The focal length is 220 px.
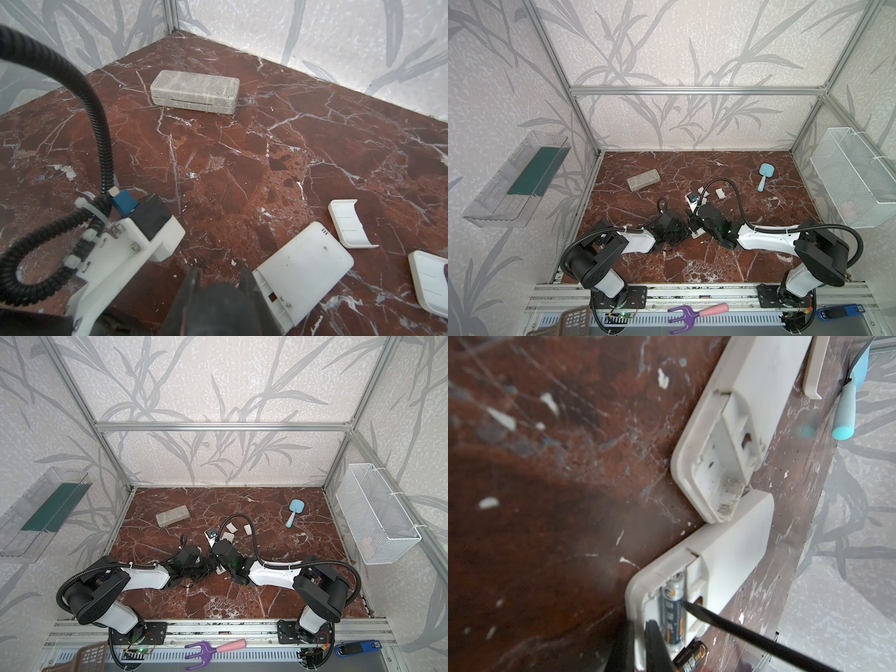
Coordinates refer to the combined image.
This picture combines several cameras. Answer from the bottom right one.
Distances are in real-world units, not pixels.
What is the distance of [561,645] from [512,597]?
2.7 centimetres

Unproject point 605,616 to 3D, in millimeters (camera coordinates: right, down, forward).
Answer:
(-26, 41, 82)

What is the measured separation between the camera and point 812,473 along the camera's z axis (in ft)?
1.307

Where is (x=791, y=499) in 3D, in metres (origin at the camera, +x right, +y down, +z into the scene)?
(0.155, -0.004, 0.319)

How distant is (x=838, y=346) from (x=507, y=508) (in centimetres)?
39.4

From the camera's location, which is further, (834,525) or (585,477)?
(834,525)

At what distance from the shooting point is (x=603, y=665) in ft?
0.285

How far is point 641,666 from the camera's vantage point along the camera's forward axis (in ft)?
0.316

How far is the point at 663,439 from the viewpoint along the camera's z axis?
0.085 meters

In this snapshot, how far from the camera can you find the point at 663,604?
95 mm

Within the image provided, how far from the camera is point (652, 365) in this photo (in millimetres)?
72

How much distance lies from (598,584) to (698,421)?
0.228ft

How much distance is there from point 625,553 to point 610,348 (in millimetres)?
62

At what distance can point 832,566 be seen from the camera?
0.608m

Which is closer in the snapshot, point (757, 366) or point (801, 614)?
point (757, 366)

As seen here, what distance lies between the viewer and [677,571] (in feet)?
0.306

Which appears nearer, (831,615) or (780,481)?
(780,481)

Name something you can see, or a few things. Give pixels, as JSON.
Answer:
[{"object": "thin black screwdriver", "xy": [768, 643]}]
